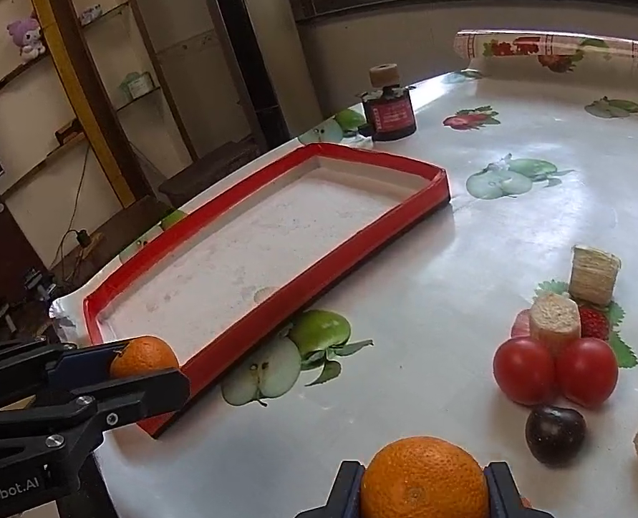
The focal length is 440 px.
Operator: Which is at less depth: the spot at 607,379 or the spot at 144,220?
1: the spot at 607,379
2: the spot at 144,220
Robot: 1
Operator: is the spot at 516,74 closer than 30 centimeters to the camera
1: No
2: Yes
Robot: 1
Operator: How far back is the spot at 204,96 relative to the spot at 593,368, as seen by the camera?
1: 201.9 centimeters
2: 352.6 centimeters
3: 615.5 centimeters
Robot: 1
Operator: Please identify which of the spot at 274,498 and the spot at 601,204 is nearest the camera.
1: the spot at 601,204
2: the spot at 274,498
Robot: 2
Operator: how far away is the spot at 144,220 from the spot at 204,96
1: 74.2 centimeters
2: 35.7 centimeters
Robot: 1
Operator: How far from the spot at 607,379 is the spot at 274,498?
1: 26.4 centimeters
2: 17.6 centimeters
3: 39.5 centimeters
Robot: 2
